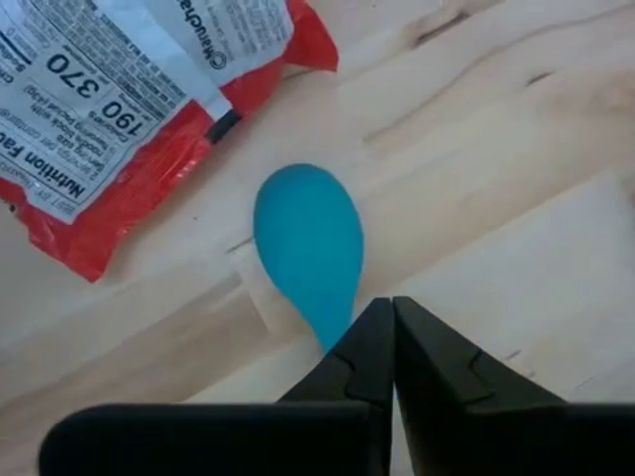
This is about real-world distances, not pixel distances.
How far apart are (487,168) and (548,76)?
4.8cm

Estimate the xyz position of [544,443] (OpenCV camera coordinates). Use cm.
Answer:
(2.0, 1.8, 3.6)

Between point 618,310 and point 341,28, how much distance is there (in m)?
0.15

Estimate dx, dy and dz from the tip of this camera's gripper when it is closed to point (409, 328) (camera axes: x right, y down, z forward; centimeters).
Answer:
(-0.2, -0.2, -2.4)

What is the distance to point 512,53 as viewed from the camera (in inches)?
6.51

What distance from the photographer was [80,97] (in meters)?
0.12

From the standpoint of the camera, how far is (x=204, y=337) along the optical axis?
151mm

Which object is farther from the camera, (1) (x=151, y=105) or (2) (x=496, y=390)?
(1) (x=151, y=105)

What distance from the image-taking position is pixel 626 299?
15.7cm

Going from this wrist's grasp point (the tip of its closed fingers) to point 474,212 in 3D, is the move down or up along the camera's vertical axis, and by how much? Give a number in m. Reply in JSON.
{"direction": "up", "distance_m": 0.030}

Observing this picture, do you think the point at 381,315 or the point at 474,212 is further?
the point at 474,212

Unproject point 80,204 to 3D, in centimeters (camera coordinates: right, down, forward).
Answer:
(-6.9, -1.0, 13.1)

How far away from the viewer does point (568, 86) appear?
0.17 meters

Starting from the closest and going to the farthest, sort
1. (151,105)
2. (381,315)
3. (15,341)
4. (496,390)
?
(496,390) → (381,315) → (151,105) → (15,341)

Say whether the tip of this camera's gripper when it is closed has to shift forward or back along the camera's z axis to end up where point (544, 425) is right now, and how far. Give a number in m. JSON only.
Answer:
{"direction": "back", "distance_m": 0.072}

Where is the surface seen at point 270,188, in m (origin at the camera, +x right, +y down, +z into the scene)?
(-0.016, -0.017, 0.152)

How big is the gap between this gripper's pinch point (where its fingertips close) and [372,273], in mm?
48

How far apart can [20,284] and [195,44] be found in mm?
99

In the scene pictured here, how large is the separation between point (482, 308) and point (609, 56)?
0.12 meters

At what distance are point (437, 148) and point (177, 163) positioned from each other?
92mm

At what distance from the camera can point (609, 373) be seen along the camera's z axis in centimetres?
15.4

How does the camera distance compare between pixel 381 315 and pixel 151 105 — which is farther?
pixel 151 105

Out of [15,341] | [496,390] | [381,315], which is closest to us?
[496,390]

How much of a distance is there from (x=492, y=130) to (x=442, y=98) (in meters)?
0.02

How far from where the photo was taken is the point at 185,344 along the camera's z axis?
5.93 inches

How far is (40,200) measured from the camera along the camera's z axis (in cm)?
12.6

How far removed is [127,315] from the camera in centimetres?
15.1
